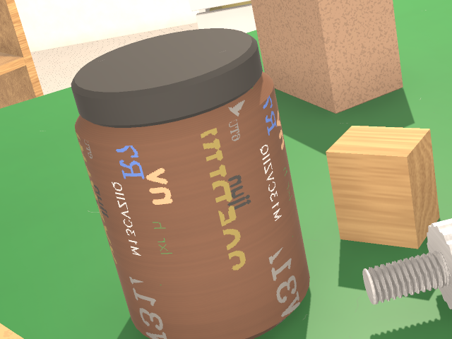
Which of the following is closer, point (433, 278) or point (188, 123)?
point (188, 123)

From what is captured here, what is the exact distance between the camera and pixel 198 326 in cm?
35.2

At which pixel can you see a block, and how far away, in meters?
(384, 185), 0.396 meters

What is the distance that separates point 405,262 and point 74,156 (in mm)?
321

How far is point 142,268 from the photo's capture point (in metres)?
0.348

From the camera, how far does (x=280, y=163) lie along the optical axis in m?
0.349

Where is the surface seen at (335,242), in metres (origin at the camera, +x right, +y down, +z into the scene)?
(0.056, 0.037, 0.424)

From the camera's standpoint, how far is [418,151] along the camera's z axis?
39.4 centimetres

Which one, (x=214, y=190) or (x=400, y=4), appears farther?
(x=400, y=4)

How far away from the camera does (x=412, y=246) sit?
0.404 metres

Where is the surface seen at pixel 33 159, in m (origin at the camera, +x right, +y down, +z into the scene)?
(-0.142, -0.007, 0.617)

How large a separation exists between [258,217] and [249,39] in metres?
0.074

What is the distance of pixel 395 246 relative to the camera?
0.409 m

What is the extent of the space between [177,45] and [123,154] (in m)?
0.063

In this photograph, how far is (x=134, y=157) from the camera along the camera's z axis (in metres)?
0.322

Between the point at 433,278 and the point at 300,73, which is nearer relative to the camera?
the point at 433,278

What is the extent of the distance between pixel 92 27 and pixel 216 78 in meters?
3.605

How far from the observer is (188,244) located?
1.097ft
